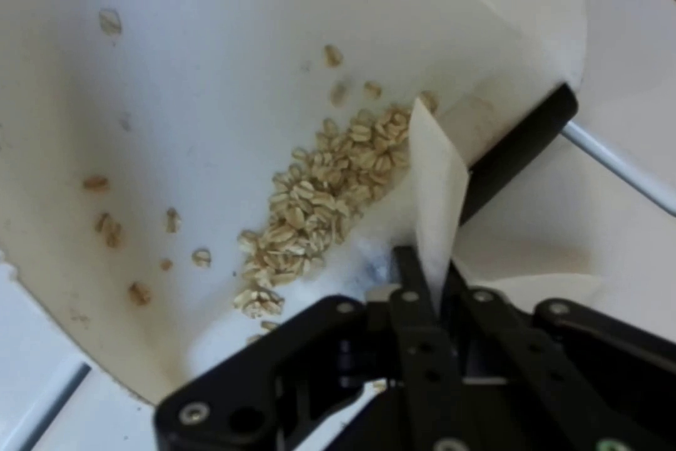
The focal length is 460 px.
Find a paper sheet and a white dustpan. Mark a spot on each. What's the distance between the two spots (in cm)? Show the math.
Paper sheet: pixel (440, 168), depth ~ 15.9 cm
White dustpan: pixel (173, 105), depth ~ 17.6 cm
Gap across the image ~ 10.2 cm
Depth gap = 17.6 - 15.9 = 1.7 cm
Straight-line distance = sqrt(gap across the image**2 + depth gap**2) = sqrt(10.2**2 + 1.7**2) = 10.3 cm
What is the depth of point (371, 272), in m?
0.173
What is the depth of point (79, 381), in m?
0.169
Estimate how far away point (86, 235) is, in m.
0.166
